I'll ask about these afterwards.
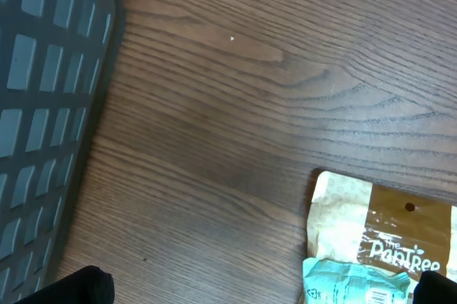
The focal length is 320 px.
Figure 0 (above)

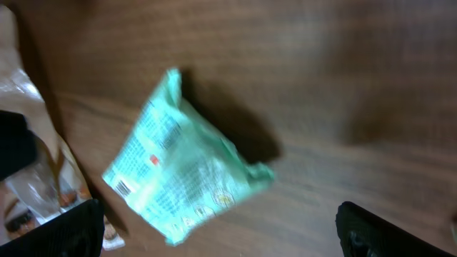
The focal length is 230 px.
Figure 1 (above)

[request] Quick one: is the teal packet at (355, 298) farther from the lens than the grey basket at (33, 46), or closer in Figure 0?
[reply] farther
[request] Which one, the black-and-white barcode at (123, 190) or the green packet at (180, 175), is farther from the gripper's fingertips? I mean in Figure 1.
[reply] the black-and-white barcode
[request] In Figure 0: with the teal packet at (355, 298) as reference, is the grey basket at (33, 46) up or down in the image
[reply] up
